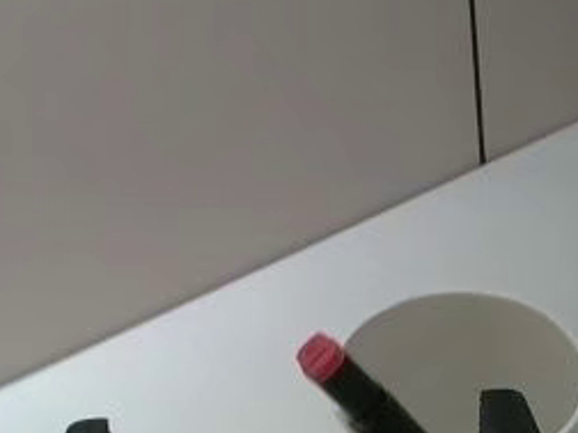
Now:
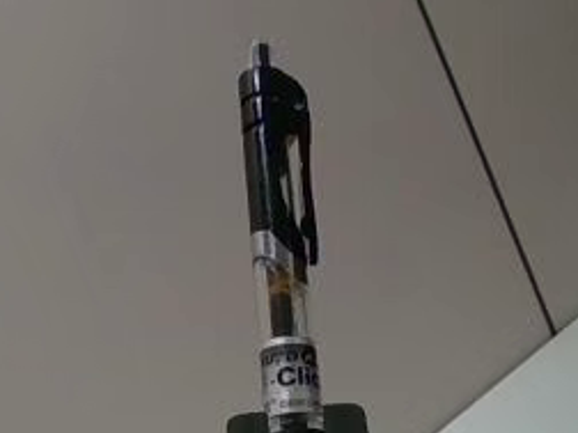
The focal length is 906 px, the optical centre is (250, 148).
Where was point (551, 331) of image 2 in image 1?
[481, 159]
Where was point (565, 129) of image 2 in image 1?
out of view
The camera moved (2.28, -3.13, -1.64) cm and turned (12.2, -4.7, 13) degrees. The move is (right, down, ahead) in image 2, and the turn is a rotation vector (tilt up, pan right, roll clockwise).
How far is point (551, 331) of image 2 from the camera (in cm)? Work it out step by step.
Match in image 1: (481, 159)
Lens distortion: small
With the camera's turn undone = (481, 159) rotated by (-12.2, 4.7, -13) degrees = (586, 292)
Shift in y = 292 - 331 = -39 px
Pixels from centre = 292 - 148 = 144 px
Depth = (focal length × move down - pixels from centre × move ahead) / shift = (906 × (-3.13) - 144 × (-1.64)) / (-39) = (-2835.78 - (-236.16)) / (-39) = -2599.62 / (-39) = 66.7 cm
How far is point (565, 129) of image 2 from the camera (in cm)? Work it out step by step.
Match in image 1: out of view, so can't triangulate
Estimated depth ≈ 66.3 cm
